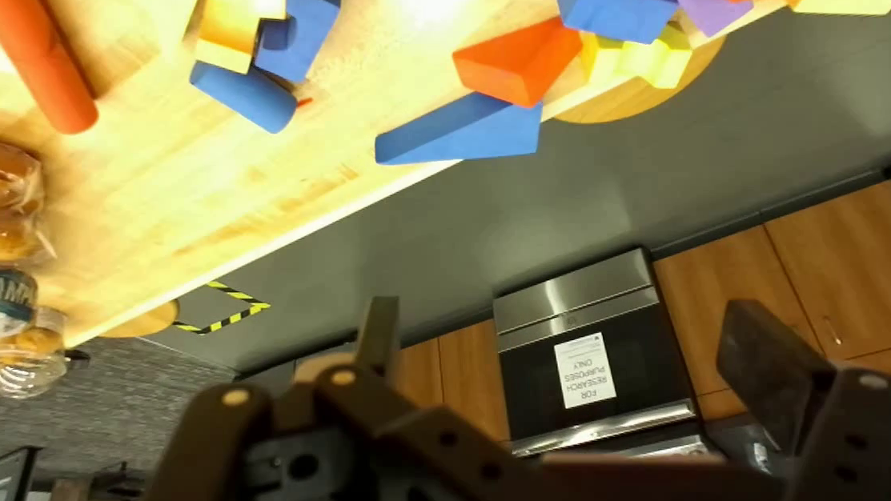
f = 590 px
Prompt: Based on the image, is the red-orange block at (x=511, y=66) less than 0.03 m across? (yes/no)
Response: no

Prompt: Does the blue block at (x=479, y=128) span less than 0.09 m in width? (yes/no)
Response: yes

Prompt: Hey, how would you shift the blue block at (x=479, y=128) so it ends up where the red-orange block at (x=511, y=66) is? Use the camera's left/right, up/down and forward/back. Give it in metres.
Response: right 0.022 m, up 0.037 m, back 0.052 m

